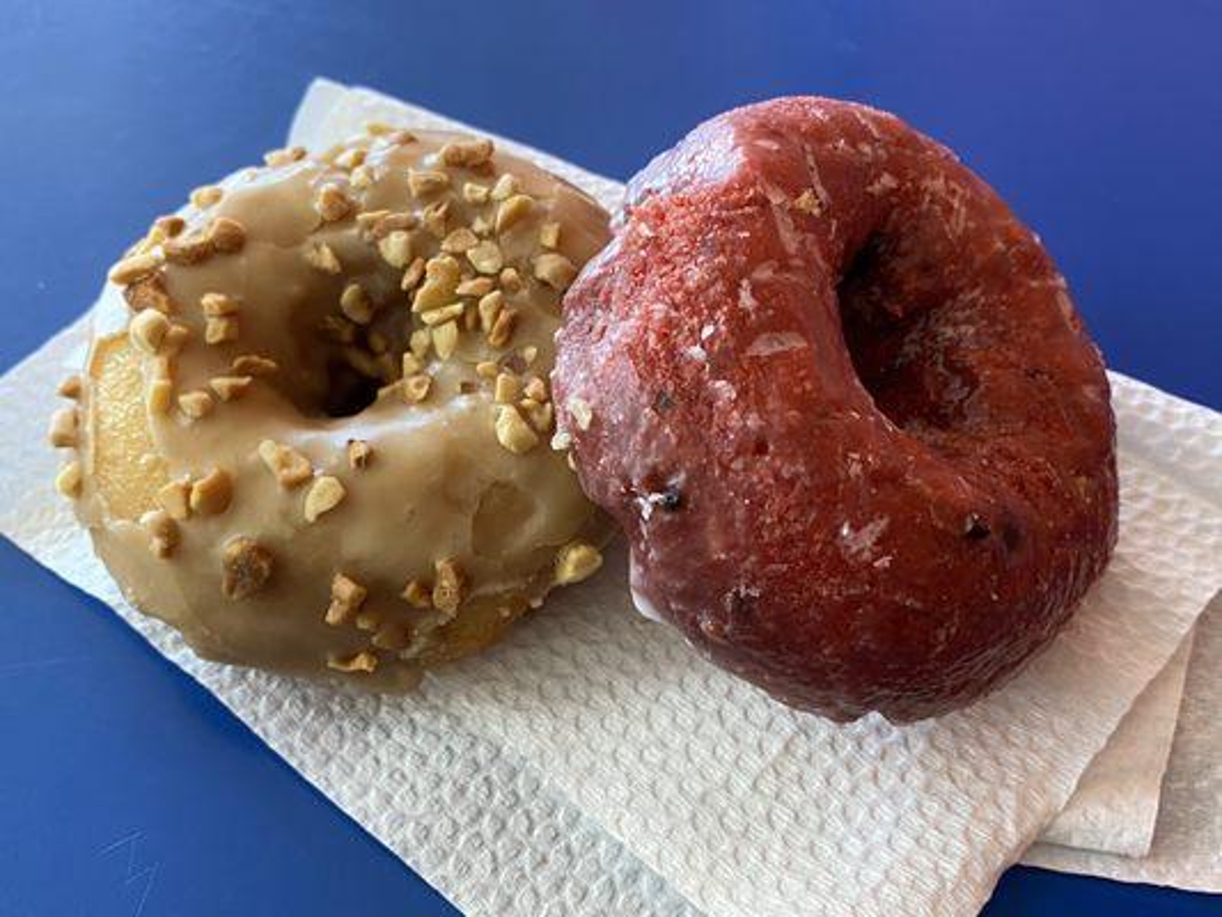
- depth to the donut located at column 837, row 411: 0.274 meters
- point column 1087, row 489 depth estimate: 0.298 meters
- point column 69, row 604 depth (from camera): 0.337 meters
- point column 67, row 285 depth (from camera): 0.388 meters
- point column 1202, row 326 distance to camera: 0.380 meters
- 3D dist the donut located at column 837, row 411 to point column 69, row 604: 0.138 meters
